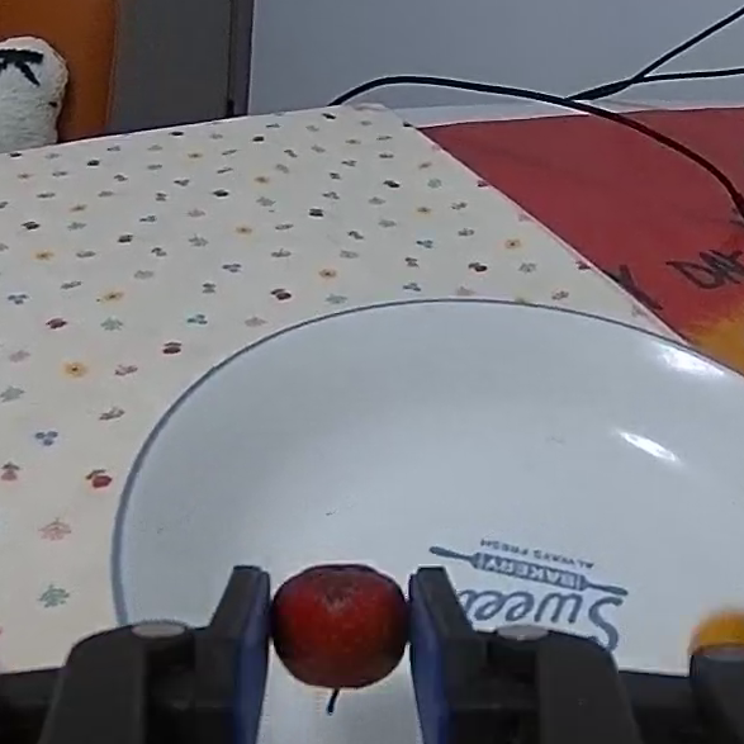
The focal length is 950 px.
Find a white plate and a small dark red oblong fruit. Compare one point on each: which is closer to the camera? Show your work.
White plate: pixel (597, 483), depth ≈ 27.9 cm
Small dark red oblong fruit: pixel (337, 620), depth ≈ 13.5 cm
Depths: 13.5 < 27.9
Answer: small dark red oblong fruit
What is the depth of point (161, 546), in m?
0.214
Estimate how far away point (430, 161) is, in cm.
49.0
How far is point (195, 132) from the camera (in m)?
0.505
